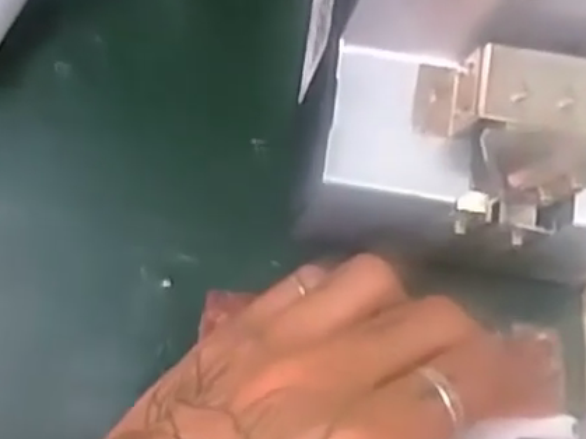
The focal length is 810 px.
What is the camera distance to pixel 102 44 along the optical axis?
364 millimetres

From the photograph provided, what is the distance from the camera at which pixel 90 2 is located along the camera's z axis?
360 millimetres

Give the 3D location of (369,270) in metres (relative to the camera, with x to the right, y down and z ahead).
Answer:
(0.023, 0.017, 0.279)

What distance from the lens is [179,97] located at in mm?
378

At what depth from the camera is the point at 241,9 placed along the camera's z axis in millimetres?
387

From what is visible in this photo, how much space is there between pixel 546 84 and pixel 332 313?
9.8 cm

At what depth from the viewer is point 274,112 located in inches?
15.42

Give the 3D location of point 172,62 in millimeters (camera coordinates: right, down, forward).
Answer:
(-58, -74, 378)

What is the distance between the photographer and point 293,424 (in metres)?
0.234

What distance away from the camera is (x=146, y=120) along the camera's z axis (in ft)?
1.220

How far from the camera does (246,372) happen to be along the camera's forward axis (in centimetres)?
25.1

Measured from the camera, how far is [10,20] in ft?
1.099

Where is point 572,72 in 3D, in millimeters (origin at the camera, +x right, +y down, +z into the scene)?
(84, -46, 274)
